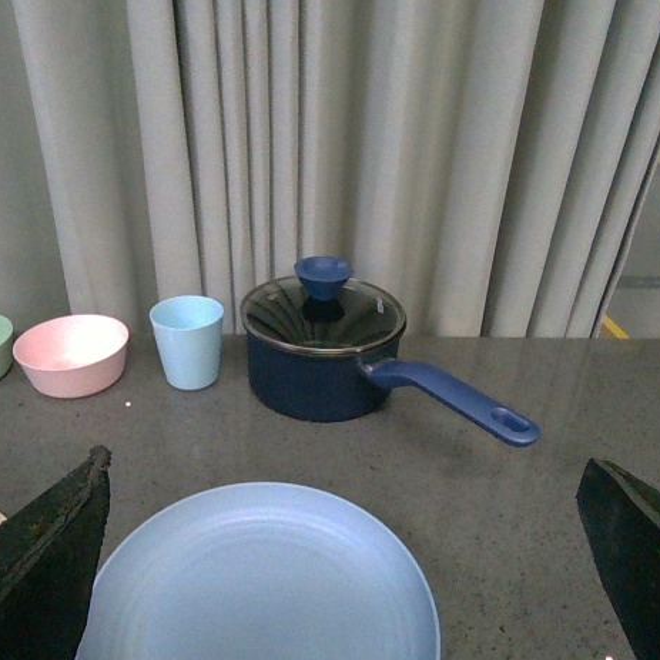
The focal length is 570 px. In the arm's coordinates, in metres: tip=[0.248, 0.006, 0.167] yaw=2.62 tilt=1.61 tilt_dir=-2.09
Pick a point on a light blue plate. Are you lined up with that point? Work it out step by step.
Light blue plate: at (257, 599)
Where the gripper would land if lowered vertically: below the image
Error right in the image ≈ -0.040 m
Error up in the image ≈ 0.186 m
Image right, in the arm's axes = (cos(yaw), sin(yaw)) = (cos(2.62), sin(2.62)) = (-0.867, 0.498)
Image up, in the arm's axes = (-sin(yaw), cos(yaw)) = (-0.498, -0.867)
Move = error right × image right + error up × image up = -0.040 × (-0.867, 0.498) + 0.186 × (-0.498, -0.867) = (-0.058, -0.181) m
Goal = tip + move = (0.248, 0.006) + (-0.058, -0.181) = (0.190, -0.175) m
Distance to move = √((-0.058)² + (-0.181)²) = 0.190 m
Lined up (within 0.02 m)? 0.190 ≥ 0.02, so no
